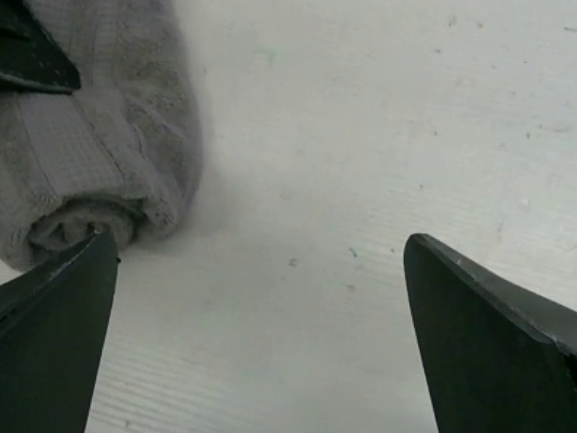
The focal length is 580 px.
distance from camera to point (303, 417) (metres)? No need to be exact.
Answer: around 0.28 meters
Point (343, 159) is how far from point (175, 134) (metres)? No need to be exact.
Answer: around 0.09 meters
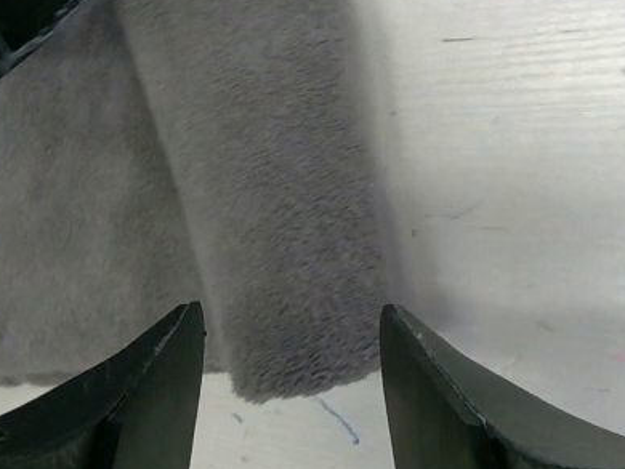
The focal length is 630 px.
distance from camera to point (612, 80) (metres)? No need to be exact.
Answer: around 0.19 meters
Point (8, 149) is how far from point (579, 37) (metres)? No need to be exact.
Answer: around 0.22 meters
